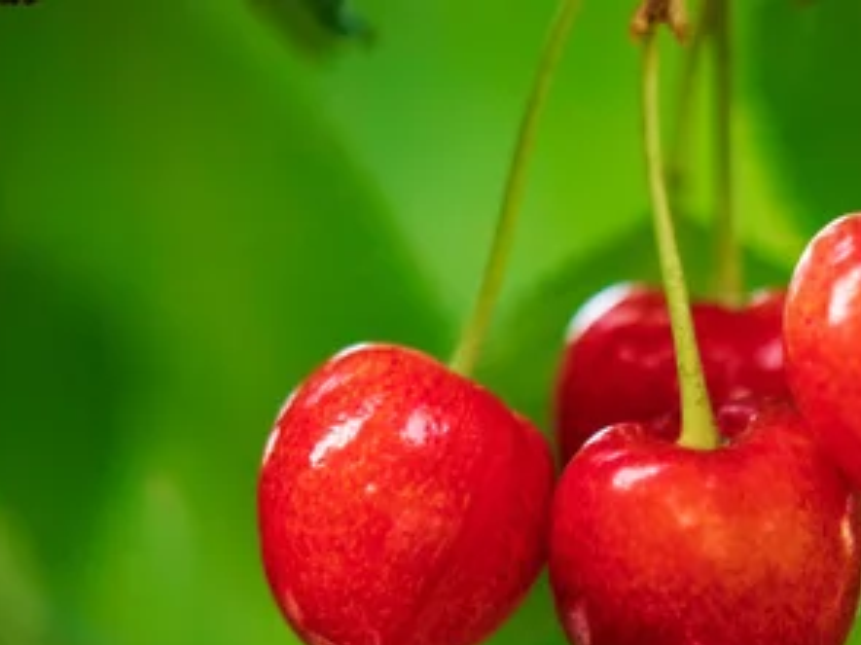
How much distance separates the camera from the red cherry at (401, 512)? Reply in plain English.
=> Approximately 22.5 cm.
What's the camera depth reading for the cherry stem at (672, 267)? Reply in plain English.
=> I'd estimate 22.6 cm.
Depth estimate for the cluster of red cherries, please. Reply in plain English.
=> That's 21.9 cm.
Pixel (728, 532) is how far from the camera? Reply in plain English.
=> I'd say 21.9 cm.
